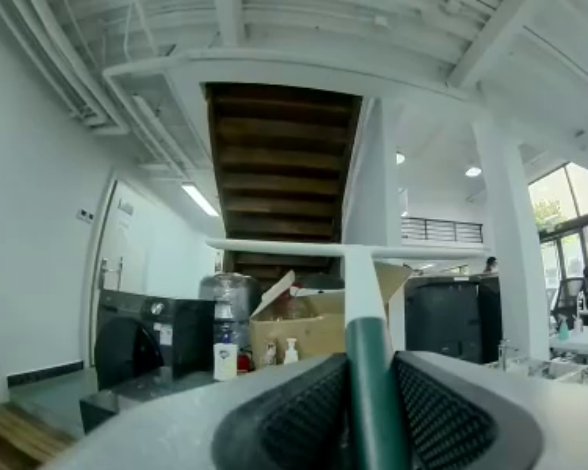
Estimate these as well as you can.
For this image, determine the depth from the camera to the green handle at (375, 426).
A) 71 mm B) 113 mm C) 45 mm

A) 71 mm

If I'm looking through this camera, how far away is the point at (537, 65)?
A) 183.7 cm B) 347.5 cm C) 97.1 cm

C) 97.1 cm

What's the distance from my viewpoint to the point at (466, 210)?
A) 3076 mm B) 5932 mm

B) 5932 mm

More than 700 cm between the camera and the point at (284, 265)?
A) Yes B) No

B) No

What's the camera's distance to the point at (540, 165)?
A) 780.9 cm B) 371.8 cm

B) 371.8 cm

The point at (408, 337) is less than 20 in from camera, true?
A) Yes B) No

B) No

